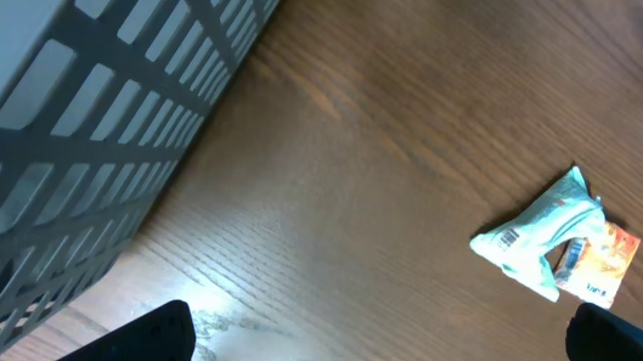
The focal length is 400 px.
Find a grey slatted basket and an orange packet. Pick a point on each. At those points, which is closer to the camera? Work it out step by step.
Grey slatted basket: pixel (99, 111), depth ≈ 14.2 cm
Orange packet: pixel (596, 261), depth ≈ 35.7 cm
Depths: 14.2 < 35.7
Answer: grey slatted basket
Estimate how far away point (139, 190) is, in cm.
24.6
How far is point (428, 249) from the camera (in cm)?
36.4
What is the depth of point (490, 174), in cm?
37.3
